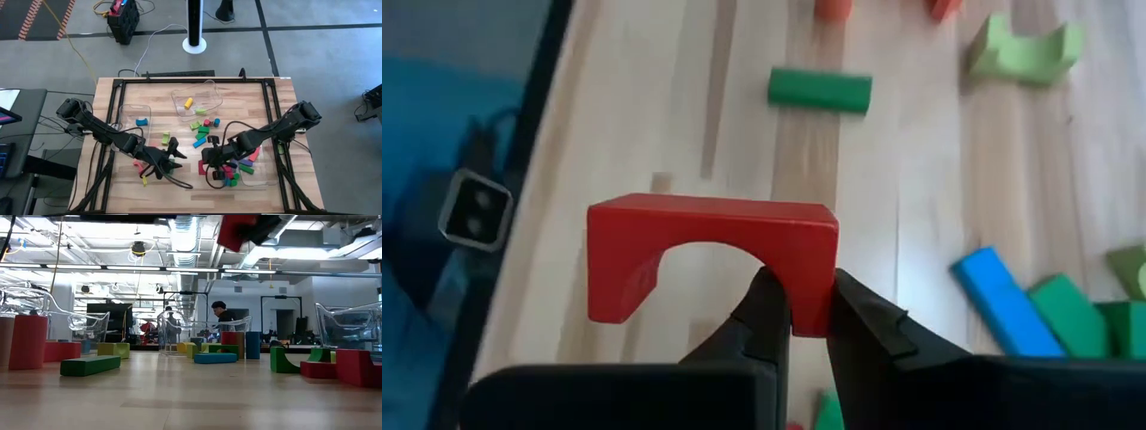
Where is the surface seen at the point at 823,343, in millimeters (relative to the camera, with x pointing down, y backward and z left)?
(80, -246, -34)

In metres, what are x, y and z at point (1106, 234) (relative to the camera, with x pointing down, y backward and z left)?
(0.011, -0.254, -0.224)

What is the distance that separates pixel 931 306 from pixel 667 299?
17.4 centimetres

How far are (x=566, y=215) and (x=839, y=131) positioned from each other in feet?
0.683

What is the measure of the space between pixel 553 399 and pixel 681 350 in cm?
22.9

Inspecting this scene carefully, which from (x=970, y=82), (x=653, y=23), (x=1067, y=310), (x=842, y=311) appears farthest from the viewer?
(x=653, y=23)

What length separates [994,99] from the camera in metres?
0.284

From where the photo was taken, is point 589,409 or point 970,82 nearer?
point 589,409

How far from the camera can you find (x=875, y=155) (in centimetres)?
27.8

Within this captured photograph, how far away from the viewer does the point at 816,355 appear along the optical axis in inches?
9.61

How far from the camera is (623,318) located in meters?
0.096

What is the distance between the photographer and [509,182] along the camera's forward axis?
0.933ft

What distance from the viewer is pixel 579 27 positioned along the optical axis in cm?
32.3

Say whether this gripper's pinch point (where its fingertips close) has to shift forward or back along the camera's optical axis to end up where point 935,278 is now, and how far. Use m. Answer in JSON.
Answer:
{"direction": "forward", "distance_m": 0.144}

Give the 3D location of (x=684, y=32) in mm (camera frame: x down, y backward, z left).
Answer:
(-152, -316, 70)

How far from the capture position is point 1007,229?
0.259 metres

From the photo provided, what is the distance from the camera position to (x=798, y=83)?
0.923ft

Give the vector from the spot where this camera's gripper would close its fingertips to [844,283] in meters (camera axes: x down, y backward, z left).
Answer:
(-0.003, 0.016, -0.007)

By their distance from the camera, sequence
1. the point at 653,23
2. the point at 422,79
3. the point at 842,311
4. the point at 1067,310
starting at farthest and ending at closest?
1. the point at 422,79
2. the point at 653,23
3. the point at 1067,310
4. the point at 842,311

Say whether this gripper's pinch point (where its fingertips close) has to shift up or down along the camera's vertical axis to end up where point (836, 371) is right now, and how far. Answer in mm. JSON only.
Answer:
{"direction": "down", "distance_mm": 17}

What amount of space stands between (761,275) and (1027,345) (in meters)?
0.209

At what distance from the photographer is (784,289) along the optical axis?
0.091 m

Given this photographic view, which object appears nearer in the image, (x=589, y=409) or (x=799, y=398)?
(x=589, y=409)

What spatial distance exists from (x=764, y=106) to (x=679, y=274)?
140mm

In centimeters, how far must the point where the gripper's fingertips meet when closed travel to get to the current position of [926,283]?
17.2

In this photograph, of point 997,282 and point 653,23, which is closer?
point 997,282

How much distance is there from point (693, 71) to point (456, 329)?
0.822 feet
